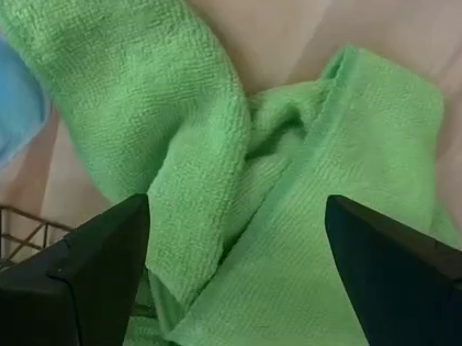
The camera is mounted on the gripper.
<question>Tell me the distance from the camera to the green towel near (240, 160). Answer in a sentence.</question>
<answer>It's 12.9 centimeters away.</answer>
